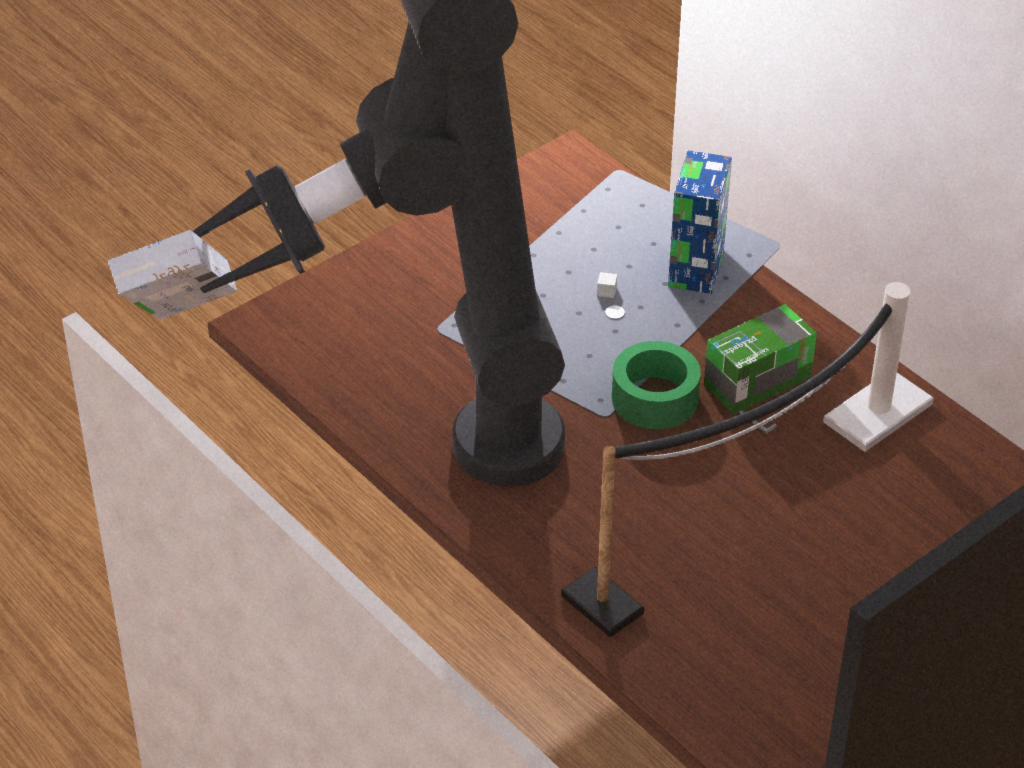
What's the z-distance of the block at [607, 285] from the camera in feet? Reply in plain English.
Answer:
From where the picture was taken, the block at [607, 285] is about 9.9 feet away.
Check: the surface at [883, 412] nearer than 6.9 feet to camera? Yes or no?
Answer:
No.
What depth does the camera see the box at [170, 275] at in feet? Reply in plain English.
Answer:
From the viewpoint of this photo, the box at [170, 275] is 7.9 feet away.
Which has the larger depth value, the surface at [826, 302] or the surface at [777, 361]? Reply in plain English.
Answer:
Comparing the surface at [826, 302] with the surface at [777, 361], the object at greater depth is the surface at [826, 302].
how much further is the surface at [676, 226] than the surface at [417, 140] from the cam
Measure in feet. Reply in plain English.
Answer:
The depth of the surface at [676, 226] exceeds that of the surface at [417, 140] by 1.8 feet.
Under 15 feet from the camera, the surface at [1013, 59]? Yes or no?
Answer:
Yes.
